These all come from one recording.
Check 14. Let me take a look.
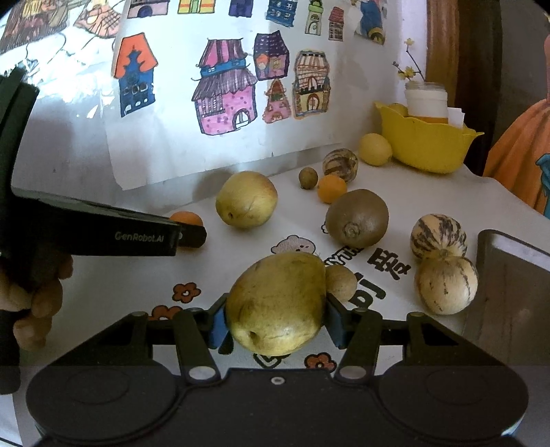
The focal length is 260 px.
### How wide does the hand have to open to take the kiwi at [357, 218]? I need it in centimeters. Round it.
5

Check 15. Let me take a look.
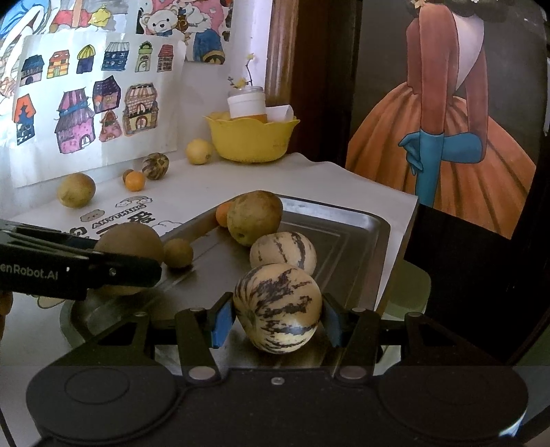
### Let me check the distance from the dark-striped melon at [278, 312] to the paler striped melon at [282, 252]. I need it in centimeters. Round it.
7

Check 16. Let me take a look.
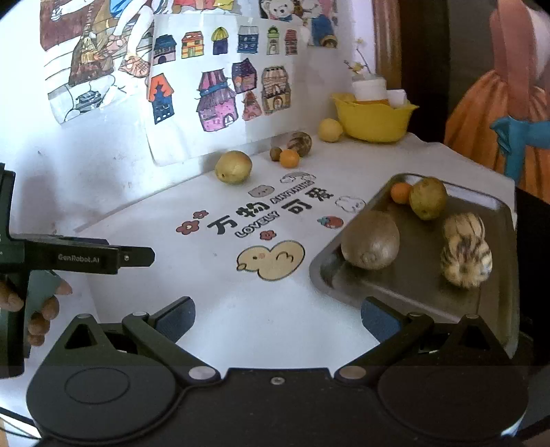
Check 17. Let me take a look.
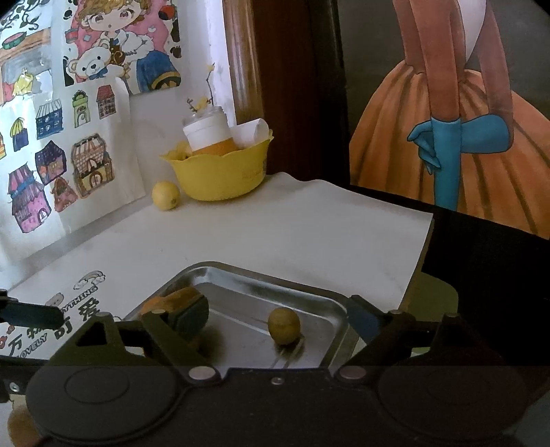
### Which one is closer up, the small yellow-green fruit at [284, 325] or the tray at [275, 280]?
small yellow-green fruit

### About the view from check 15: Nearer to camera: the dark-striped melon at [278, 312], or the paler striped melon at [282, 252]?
dark-striped melon

